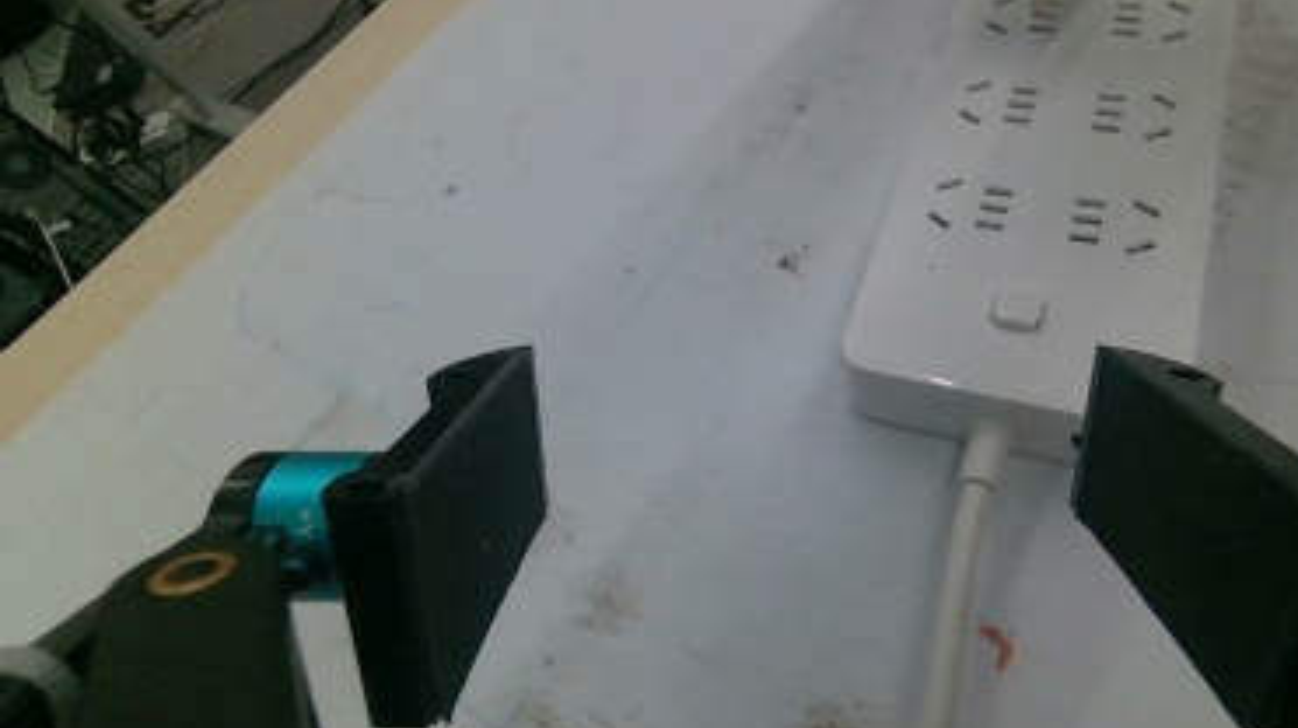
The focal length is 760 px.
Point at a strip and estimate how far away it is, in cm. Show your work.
Location: (1051, 190)
Opposite edges: (897, 183), (1210, 221)
Span in the image = sqrt((1210 - 897)**2 + (221 - 183)**2) = 315 px
True span ~ 8.5 cm
Distance = focal length * true span / span in the image = 760 * 8.5 / 315 = 20.5 cm
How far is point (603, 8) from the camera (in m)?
0.36
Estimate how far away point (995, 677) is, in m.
0.19
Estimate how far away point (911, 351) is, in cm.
20.1
